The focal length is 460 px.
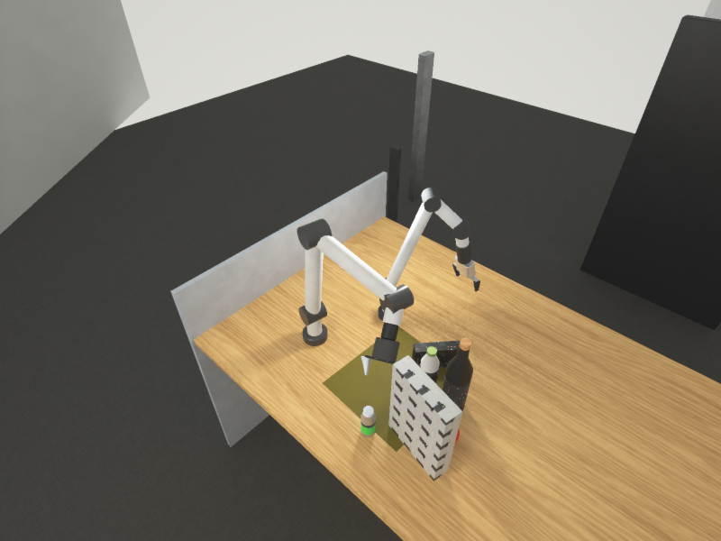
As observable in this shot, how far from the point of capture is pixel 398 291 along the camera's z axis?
51.71 inches

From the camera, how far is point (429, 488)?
126.0cm

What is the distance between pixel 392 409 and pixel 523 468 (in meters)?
0.400

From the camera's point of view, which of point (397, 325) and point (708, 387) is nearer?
point (397, 325)

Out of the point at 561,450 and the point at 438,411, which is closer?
the point at 438,411

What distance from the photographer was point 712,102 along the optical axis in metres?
2.177

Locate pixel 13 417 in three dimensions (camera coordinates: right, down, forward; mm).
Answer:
(-1710, 727, 2274)

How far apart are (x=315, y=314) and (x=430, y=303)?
48.9 centimetres

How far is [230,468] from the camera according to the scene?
2.077 meters

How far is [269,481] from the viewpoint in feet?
6.670

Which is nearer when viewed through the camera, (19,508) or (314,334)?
(314,334)

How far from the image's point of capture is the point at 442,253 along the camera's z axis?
6.671 ft

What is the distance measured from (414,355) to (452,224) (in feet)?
1.482

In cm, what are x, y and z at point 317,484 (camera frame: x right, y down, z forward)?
(-18.8, 93.8, 202.0)

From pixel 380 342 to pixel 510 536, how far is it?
585mm

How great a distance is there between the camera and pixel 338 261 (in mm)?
1296

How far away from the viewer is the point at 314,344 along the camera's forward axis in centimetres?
163.0
